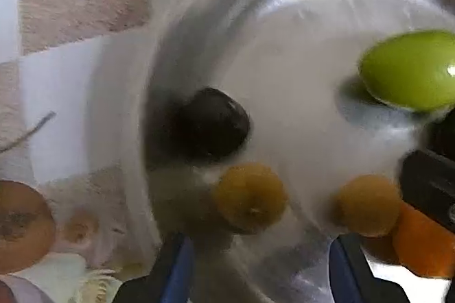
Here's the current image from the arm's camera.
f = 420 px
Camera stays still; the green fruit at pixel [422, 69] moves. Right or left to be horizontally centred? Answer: left
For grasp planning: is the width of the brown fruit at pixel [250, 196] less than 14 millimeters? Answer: no
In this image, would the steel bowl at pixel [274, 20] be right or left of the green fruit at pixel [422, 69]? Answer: left
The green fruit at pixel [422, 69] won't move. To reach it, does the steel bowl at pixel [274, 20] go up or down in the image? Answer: down
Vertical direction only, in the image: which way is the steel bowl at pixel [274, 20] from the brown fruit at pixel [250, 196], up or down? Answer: up
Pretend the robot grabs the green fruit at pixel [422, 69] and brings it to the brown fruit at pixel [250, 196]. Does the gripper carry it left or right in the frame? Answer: left
